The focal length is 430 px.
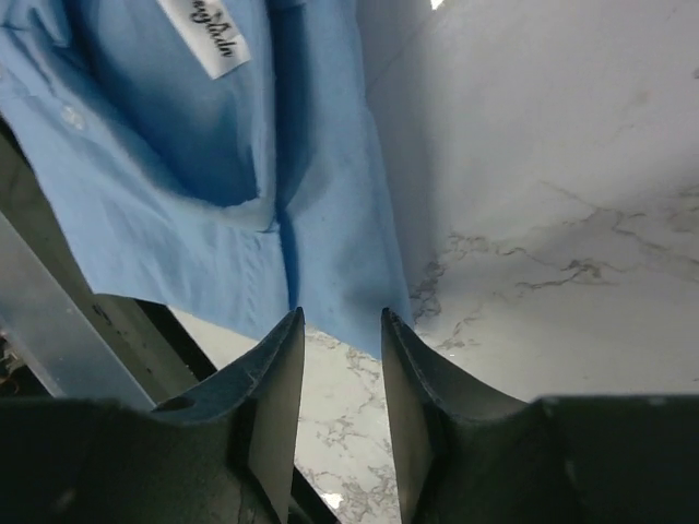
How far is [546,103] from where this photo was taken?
11.0cm

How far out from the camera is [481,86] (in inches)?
4.62

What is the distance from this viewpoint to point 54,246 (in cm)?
36.7

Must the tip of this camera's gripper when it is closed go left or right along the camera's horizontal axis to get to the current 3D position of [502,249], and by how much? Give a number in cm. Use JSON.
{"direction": "right", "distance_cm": 5.2}

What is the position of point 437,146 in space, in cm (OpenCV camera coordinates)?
(2.8, -3.6, 13.3)

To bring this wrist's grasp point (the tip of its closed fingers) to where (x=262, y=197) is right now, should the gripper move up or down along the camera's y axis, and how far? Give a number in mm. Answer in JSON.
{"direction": "up", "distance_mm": 45}

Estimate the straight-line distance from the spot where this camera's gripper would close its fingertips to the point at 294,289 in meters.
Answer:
0.05

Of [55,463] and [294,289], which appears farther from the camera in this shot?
[294,289]

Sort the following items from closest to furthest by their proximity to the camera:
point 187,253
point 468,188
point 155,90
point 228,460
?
point 228,460, point 468,188, point 155,90, point 187,253

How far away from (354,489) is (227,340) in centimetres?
12.6

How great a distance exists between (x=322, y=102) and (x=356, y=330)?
9.0 cm

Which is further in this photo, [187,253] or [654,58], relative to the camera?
[187,253]

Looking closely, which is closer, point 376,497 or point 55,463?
point 55,463

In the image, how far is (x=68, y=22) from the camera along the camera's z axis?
0.16 metres

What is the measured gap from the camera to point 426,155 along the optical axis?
136mm

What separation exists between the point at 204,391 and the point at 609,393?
12.8 cm

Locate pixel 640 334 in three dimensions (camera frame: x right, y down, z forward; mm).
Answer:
(86, 21, 124)

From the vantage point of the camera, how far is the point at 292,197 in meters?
0.16

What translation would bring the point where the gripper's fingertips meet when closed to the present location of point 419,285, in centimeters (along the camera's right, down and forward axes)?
(2.9, -1.2, 1.4)

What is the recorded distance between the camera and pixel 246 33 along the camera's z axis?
13.0 centimetres

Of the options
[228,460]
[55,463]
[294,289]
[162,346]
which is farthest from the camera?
[162,346]

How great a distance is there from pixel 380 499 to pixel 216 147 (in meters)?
0.22

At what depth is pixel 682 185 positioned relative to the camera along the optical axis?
102mm

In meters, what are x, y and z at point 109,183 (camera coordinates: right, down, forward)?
(-0.121, -0.040, 0.216)

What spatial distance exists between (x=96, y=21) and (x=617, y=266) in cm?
19.4

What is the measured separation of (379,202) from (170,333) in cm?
24.1

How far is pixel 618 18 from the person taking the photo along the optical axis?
94mm
